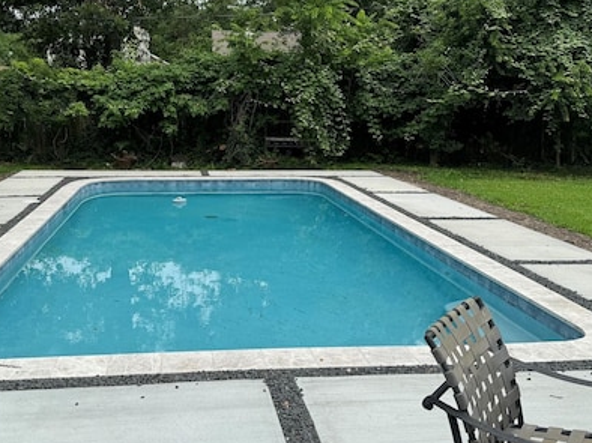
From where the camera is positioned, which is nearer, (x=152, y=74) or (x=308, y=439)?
(x=308, y=439)

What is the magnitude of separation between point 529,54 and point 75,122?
8.74 m

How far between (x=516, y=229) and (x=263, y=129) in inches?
273

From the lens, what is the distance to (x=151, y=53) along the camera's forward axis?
22.0 metres

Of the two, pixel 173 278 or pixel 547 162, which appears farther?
pixel 547 162

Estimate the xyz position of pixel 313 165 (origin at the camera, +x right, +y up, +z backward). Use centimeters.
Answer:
(34, 113, -1291)

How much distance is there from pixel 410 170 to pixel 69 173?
6.54 m

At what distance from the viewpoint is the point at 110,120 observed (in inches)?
481

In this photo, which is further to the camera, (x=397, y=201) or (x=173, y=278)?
(x=397, y=201)

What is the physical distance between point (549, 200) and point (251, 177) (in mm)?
4802

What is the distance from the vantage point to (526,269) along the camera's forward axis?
18.2 ft

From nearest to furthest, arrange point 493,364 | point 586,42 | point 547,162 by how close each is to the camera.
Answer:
point 493,364, point 586,42, point 547,162

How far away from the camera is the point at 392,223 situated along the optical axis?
24.6 ft

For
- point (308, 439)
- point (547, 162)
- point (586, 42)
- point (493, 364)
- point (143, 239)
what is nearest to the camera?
point (493, 364)

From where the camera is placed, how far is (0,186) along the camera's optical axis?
9.53m

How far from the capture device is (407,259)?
6790mm

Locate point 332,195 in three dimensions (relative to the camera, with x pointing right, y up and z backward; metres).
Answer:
(0.58, 0.41, -10.30)

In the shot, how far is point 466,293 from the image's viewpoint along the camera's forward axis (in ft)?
18.3

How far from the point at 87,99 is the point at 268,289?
8235 mm

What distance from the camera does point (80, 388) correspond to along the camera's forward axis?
3.07 m

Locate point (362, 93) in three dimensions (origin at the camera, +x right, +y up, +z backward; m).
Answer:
(1.33, 2.58, -12.87)

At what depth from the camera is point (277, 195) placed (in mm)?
10974

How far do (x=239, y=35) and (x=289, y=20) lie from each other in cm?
100
